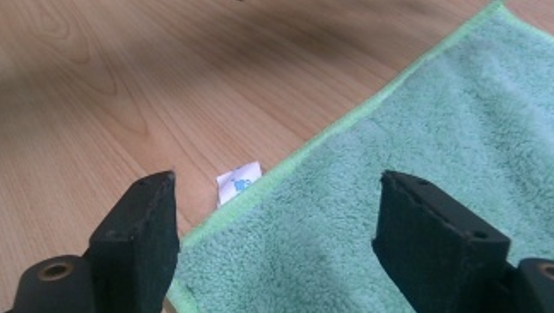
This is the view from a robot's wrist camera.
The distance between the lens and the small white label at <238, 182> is 163 millimetres.
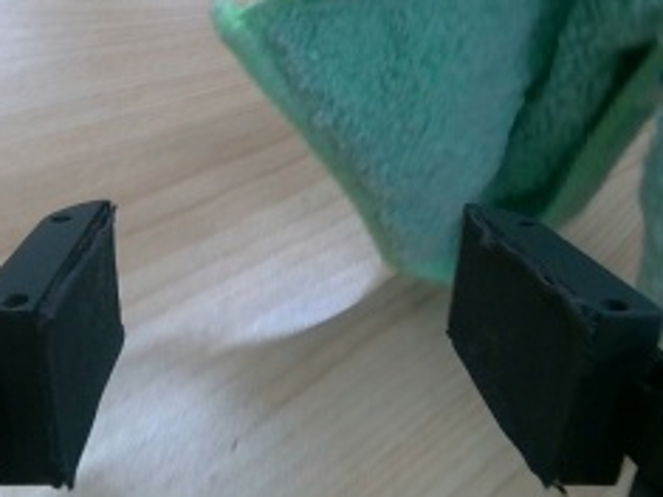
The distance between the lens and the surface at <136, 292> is 159 millimetres.
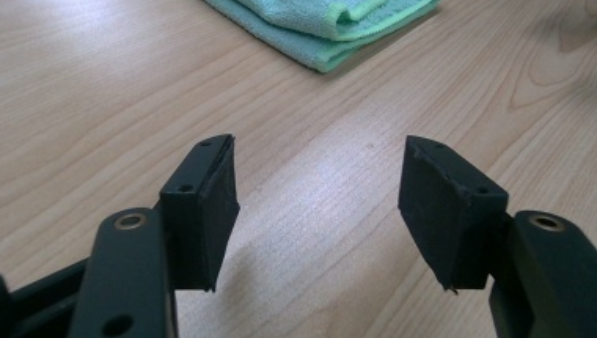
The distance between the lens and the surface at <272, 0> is 184 millimetres.
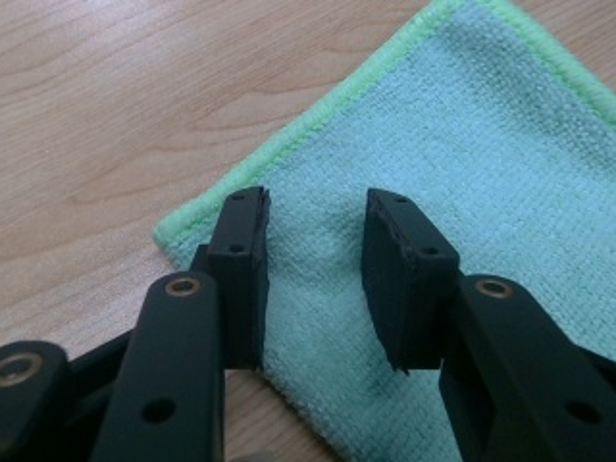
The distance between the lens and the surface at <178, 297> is 69 millimetres.
